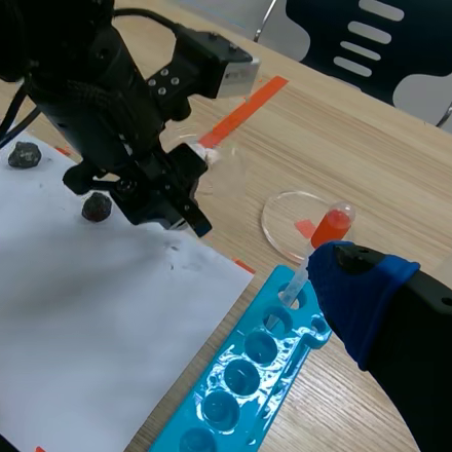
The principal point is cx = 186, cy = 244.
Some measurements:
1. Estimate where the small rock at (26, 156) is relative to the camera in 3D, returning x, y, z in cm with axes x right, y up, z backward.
(-15.1, 8.3, -37.6)
